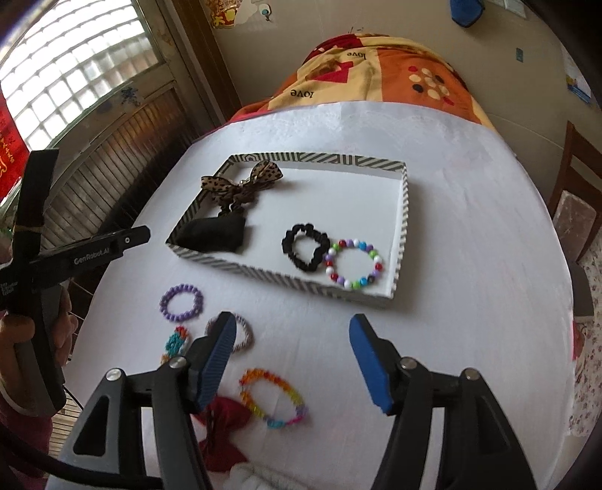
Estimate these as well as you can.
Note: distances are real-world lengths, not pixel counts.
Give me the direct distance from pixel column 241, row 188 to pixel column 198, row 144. roughly 0.296 m
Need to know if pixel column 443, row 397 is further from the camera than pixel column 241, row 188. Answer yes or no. no
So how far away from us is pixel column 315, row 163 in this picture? roughly 0.371 m
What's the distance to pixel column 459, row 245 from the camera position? roughly 0.246 m
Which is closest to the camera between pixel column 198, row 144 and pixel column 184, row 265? pixel column 184, row 265
